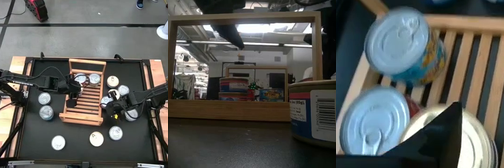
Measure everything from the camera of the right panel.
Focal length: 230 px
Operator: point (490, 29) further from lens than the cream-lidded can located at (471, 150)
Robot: yes
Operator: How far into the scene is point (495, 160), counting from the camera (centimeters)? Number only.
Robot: 21.7
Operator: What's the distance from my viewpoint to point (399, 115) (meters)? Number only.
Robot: 0.251
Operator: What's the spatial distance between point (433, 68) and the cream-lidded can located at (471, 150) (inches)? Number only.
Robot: 4.5
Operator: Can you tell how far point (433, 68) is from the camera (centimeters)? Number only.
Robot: 29.2
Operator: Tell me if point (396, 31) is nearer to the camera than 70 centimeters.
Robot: yes
